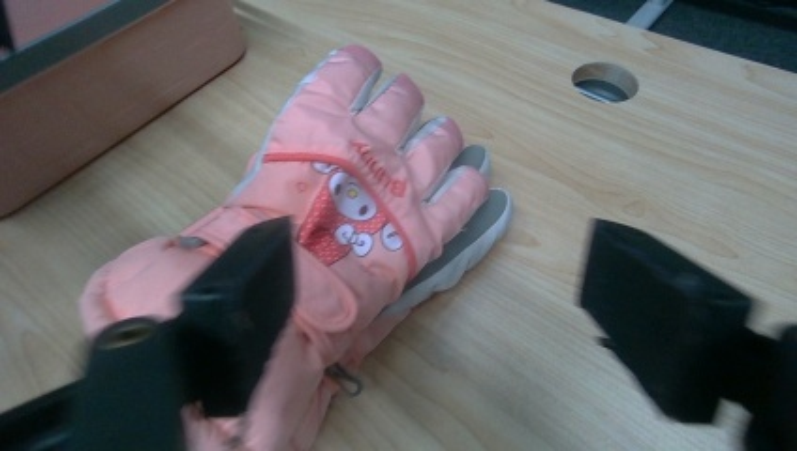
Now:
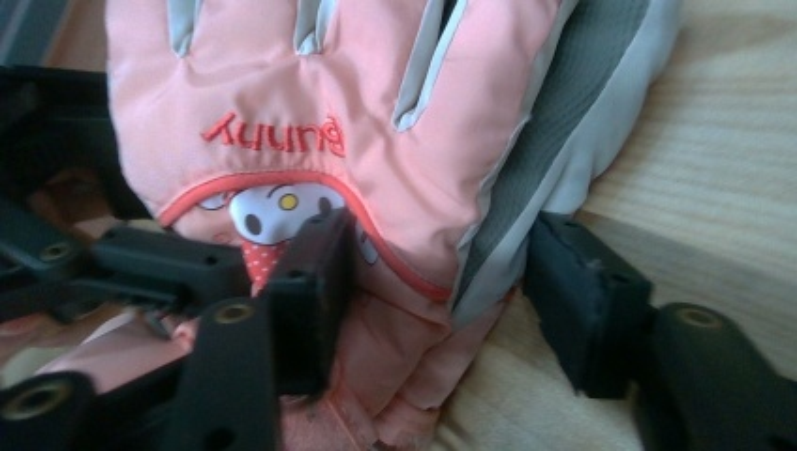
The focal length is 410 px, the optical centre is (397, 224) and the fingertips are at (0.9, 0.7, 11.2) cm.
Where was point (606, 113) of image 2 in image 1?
[477, 248]
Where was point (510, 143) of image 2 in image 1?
[454, 235]
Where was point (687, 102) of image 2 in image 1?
[502, 257]
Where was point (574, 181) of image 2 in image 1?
[457, 271]
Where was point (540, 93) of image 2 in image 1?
[465, 224]
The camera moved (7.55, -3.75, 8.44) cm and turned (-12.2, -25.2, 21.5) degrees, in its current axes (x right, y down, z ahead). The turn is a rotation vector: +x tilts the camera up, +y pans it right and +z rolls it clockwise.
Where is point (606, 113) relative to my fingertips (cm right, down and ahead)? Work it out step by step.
Same point in image 1: (477, 248)
Lens distortion: small
Corrected for the turn = (477, 248) rotated by (12.2, 25.2, -21.5) degrees = (683, 78)
Shift in x = 683 − 606 = 77 px
Pixels from centre = 683 − 397 = 286 px
Depth = (focal length × move right − pixels from centre × move ahead) / shift = (410 × 7.55 − 286 × 8.44) / 77 = (3095.5 − 2413.84) / 77 = 681.66 / 77 = 8.9 cm
Right of the camera = (x − centre x) × depth / focal length = (606 − 397) × 8.9 / 410 = 4.5 cm
Down from the camera = (y − centre y) × depth / focal length = (113 − 224) × 8.9 / 410 = -2.4 cm
Offset = (right, down, depth) − fingertips = (4.5, -2.4, 8.9) − (0.9, 0.7, 11.2) = (3.6, -3.1, -2.3) cm
Between the fingers? no
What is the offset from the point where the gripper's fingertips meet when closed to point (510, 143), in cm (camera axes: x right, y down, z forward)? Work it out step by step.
Same point in image 1: (454, 235)
Lens distortion: small
Corrected for the turn = (454, 235) rotated by (12.2, 25.2, -21.5) degrees = (646, 76)
Shift in x = 646 − 510 = 136 px
Pixels from centre = 646 − 397 = 249 px
Depth = (focal length × move right − pixels from centre × move ahead) / shift = (410 × 7.55 − 249 × 8.44) / 136 = (3095.5 − 2101.56) / 136 = 993.94 / 136 = 7.3 cm
Right of the camera = (x − centre x) × depth / focal length = (510 − 397) × 7.3 / 410 = 2.0 cm
Down from the camera = (y − centre y) × depth / focal length = (143 − 224) × 7.3 / 410 = -1.4 cm
Offset = (right, down, depth) − fingertips = (2.0, -1.4, 7.3) − (0.9, 0.7, 11.2) = (1.1, -2.1, -3.9) cm
Between the fingers? no
